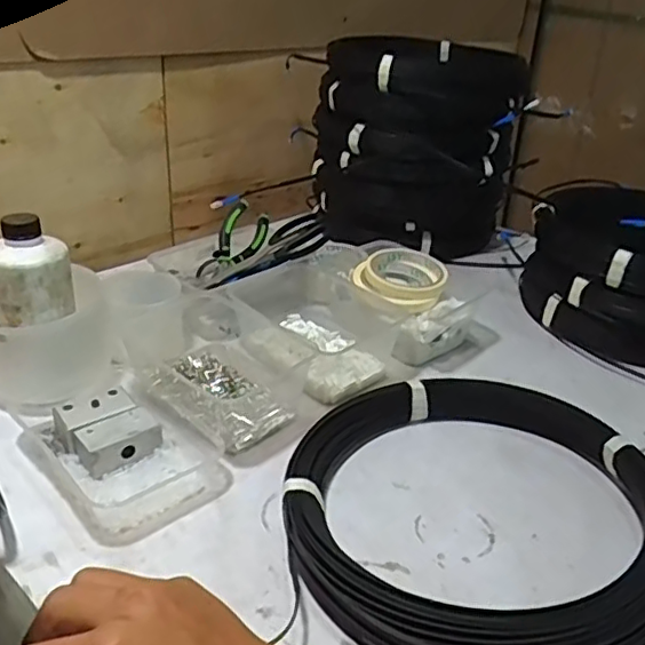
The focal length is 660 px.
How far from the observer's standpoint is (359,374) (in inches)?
25.87

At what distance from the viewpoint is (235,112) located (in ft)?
3.511

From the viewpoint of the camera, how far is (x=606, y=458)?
539mm

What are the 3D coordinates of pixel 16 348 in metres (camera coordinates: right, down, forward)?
(-0.261, 0.022, 0.565)

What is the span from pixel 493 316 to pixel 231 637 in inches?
21.78

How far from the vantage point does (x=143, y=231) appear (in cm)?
103.9

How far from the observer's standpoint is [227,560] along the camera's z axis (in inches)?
18.45

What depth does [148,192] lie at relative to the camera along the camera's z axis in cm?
102.5

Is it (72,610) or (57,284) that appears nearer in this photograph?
(72,610)

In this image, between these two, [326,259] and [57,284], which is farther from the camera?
[326,259]

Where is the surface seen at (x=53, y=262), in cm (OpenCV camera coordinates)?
(-22.9, -5.1, 56.5)

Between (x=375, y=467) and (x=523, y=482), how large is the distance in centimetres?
12.3

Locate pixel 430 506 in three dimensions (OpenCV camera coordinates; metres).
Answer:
(0.086, 0.145, 0.523)

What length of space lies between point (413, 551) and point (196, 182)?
0.762m

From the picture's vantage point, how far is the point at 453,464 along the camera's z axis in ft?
1.869

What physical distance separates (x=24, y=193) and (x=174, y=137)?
0.246 meters

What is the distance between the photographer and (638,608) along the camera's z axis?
41.7 cm

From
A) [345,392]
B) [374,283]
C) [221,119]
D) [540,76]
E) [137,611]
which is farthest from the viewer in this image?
[540,76]

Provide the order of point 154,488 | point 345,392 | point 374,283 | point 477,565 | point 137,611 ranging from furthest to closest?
point 374,283 > point 345,392 > point 154,488 > point 477,565 > point 137,611

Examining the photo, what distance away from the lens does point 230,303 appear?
678 mm

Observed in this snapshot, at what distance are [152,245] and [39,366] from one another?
1.669ft

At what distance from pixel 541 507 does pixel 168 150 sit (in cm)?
76.5

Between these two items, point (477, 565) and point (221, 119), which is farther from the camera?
point (221, 119)
